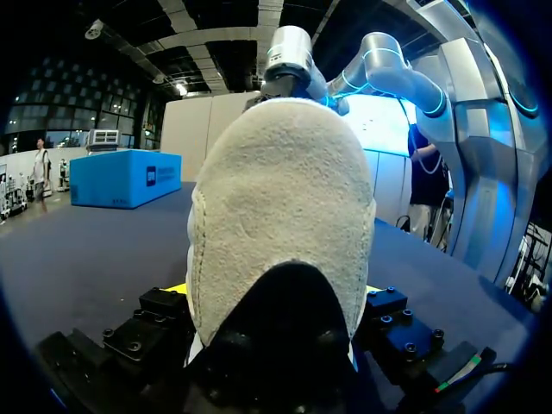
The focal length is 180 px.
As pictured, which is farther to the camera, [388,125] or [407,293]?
[388,125]

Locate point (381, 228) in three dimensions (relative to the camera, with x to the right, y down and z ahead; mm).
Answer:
(238, 39, 355)

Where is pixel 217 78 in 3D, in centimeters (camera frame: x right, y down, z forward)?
(-169.6, -396.2, 421.5)

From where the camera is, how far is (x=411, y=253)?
235 millimetres

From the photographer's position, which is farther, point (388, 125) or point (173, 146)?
point (173, 146)

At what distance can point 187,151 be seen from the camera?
2.295m

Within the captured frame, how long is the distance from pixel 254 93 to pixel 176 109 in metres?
1.201

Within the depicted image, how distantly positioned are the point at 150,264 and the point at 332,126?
0.203 meters

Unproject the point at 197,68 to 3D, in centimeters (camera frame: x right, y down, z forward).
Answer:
(-226.7, -423.0, 381.4)

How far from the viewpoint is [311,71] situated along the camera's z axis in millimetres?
275

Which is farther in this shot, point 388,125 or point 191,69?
point 191,69

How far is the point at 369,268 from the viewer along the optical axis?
0.630 ft

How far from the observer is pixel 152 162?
0.417 m

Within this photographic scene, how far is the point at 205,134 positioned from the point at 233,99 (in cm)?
62.0

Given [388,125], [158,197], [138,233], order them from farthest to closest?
[388,125] > [158,197] > [138,233]

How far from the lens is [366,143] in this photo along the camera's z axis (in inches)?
65.18

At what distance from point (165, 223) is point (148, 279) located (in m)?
0.173

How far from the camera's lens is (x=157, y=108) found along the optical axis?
4482 mm

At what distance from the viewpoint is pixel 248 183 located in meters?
0.057

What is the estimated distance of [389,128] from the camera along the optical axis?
4.852 ft

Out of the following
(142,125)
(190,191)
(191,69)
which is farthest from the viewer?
(142,125)

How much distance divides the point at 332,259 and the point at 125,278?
0.182 metres

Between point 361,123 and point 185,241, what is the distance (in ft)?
6.644
